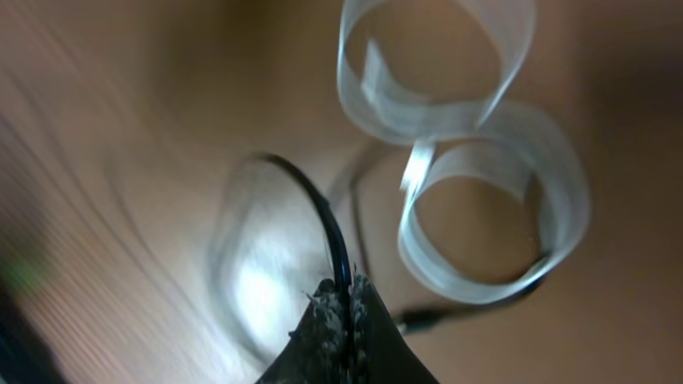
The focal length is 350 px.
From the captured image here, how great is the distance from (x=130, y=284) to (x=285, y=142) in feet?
0.50

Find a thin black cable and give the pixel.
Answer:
(332,235)

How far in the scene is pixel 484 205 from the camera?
208 mm

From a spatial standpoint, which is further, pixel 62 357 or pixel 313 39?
pixel 62 357

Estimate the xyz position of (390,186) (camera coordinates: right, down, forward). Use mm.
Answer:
(30, -4, 216)

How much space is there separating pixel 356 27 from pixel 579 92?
135 mm

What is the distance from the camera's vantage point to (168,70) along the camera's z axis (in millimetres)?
235

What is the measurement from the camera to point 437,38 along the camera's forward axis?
20.8 cm

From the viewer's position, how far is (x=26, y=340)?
262 mm

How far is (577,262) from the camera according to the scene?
201mm

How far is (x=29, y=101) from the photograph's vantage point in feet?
0.83

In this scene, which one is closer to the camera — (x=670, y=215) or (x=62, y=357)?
(x=670, y=215)

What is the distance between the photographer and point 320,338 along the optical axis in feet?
0.21

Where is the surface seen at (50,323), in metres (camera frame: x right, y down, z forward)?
(-0.219, 0.099, 0.258)

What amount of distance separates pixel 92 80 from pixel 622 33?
33.8cm

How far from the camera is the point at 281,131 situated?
0.738ft
